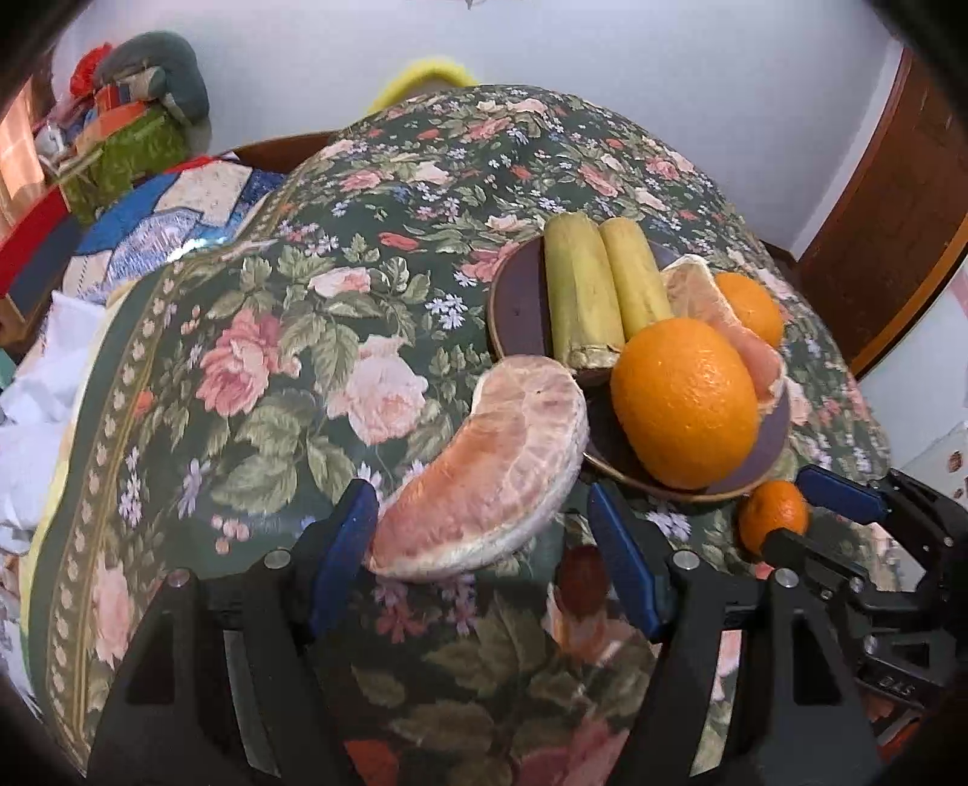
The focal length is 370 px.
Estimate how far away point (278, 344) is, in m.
0.144
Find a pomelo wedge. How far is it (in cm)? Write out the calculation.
Location: (484, 478)
Edges: (442, 449), (544, 527)
Size in pixels = sqrt((544 - 442)^2 + (527 - 449)^2) = 128 px
True size: about 4.3 cm
Distance = focal length * true size / size in pixels = 370 * 4.3 / 128 = 12.4 cm
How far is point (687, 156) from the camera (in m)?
1.198
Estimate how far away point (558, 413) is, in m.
0.124
